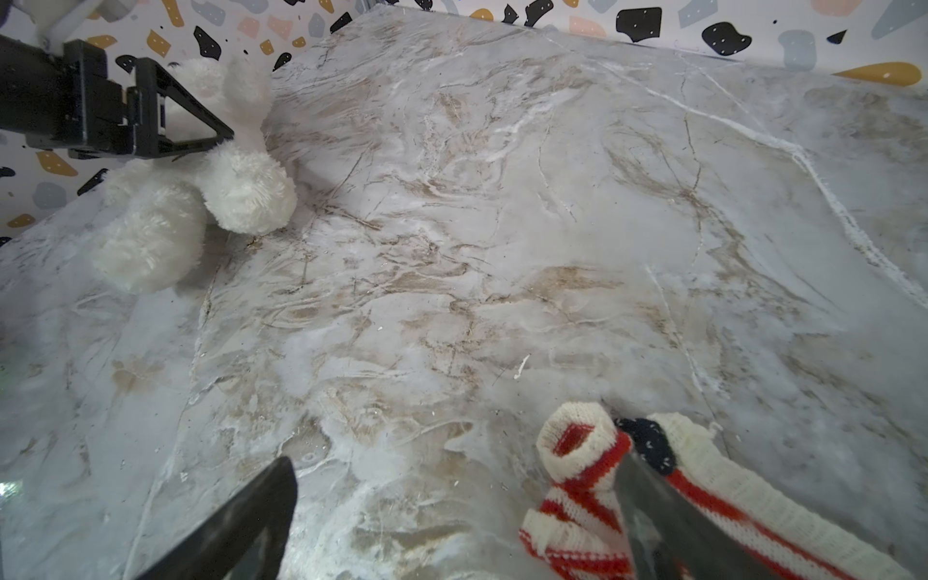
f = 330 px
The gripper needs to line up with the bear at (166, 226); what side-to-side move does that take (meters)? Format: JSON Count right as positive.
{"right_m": -0.24}
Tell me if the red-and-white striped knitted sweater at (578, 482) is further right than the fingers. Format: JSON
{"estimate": true}
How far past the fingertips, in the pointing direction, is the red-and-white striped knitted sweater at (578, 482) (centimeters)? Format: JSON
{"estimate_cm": 4}
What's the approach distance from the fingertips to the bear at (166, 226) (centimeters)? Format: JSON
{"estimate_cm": 21}
